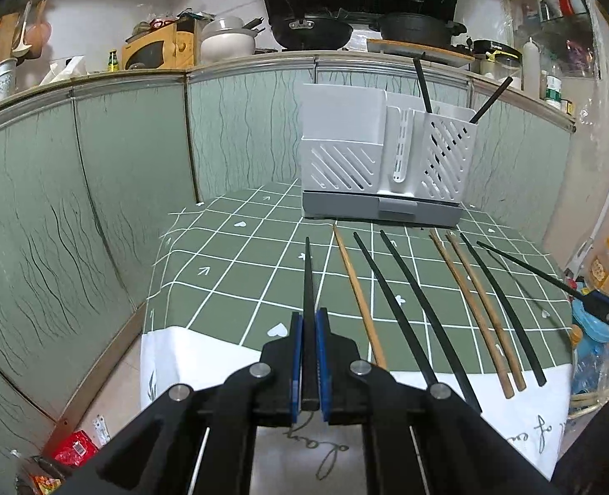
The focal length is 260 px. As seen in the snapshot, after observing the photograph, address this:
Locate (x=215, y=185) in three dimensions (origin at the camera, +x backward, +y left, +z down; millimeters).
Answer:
(-882, 324, -226)

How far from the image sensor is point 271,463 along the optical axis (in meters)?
0.103

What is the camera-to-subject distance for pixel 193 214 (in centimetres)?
36.3

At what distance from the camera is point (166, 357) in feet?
0.583

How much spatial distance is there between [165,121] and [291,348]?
852 mm

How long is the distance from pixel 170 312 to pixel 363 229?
0.821 ft

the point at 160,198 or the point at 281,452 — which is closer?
the point at 281,452

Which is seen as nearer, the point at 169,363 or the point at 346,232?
the point at 169,363

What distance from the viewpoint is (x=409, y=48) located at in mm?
644

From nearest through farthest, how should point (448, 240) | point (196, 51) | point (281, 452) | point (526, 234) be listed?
point (281, 452) → point (448, 240) → point (526, 234) → point (196, 51)

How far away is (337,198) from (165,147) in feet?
2.191

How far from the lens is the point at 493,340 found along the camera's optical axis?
0.172m

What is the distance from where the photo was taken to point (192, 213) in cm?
36.7

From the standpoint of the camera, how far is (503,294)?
0.221m

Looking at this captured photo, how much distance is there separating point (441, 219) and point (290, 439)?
334mm

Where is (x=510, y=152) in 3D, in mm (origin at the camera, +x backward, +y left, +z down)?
(-554, -619, -297)

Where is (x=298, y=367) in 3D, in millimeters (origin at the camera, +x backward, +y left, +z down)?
(-80, 2, 41)

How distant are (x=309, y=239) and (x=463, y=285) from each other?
0.604ft

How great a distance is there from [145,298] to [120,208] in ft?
1.003

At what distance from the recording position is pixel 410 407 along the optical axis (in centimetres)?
6.0

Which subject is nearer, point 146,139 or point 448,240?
point 448,240

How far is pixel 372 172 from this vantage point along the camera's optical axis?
0.320m

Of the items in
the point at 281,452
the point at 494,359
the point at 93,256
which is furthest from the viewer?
the point at 93,256
